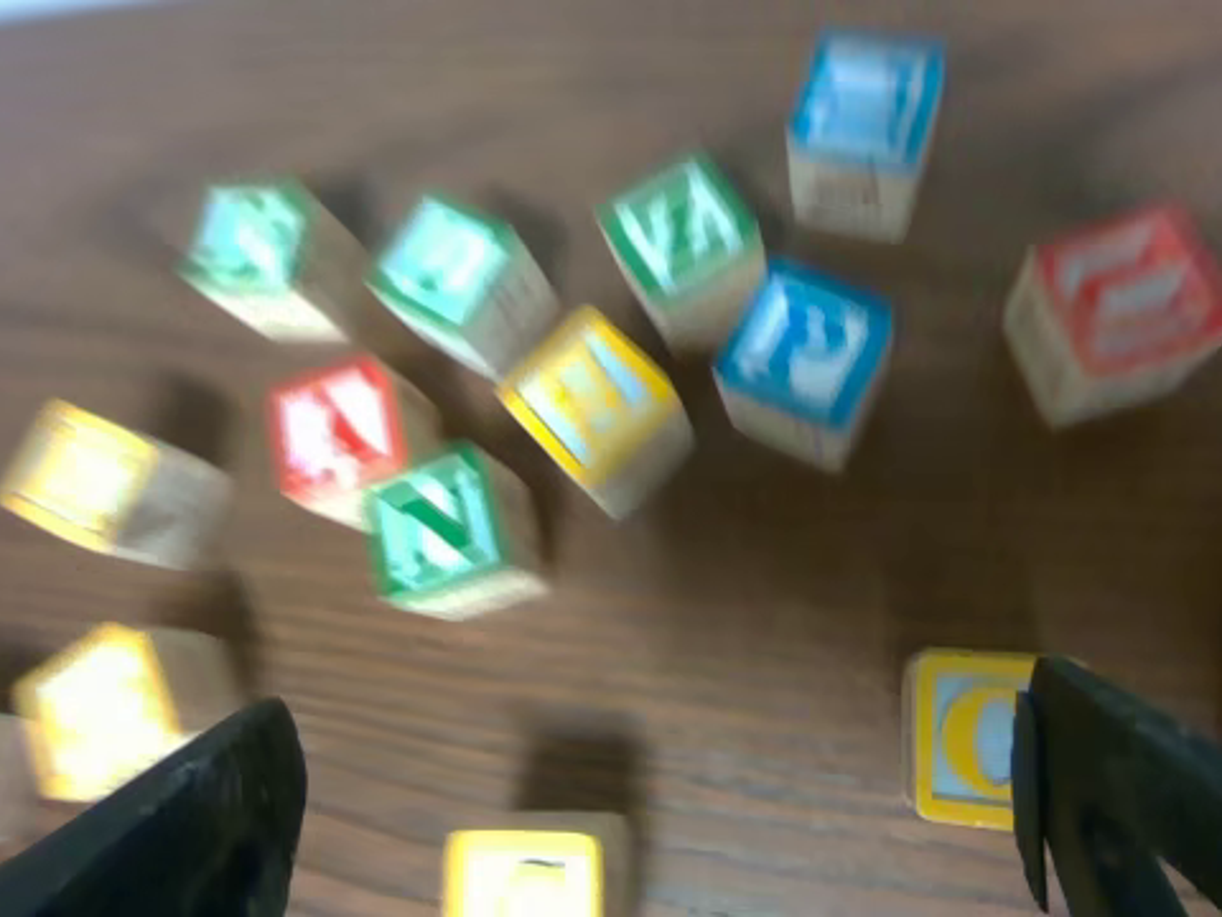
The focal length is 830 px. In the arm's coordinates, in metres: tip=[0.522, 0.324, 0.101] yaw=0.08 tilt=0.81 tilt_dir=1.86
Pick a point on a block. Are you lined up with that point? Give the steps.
Block: pixel (803, 365)
Going straight down, the gripper lands at: (735, 764)
Offset right in the picture ≈ 0.022 m
Offset up in the picture ≈ 0.081 m
Picture right, in the arm's axes = (cos(yaw), sin(yaw)) = (cos(0.08), sin(0.08)) = (0.997, 0.080)
Picture up, in the arm's axes = (-sin(yaw), cos(yaw)) = (-0.080, 0.997)
Move = offset right · picture right + offset up · picture up = 0.022 · (0.997, 0.080) + 0.081 · (-0.080, 0.997) = (0.015, 0.083) m
Target = tip + move = (0.522, 0.324) + (0.015, 0.083) = (0.537, 0.407) m
Length of the move = √(0.015² + 0.083²) = 0.084 m
Lined up (within 0.02 m)? 0.084 ≥ 0.02, so no
